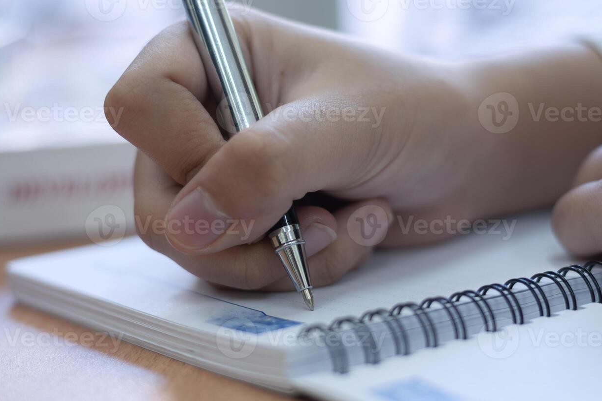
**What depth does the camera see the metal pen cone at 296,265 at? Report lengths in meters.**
0.253 m.

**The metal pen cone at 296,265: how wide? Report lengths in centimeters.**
0.6 cm.

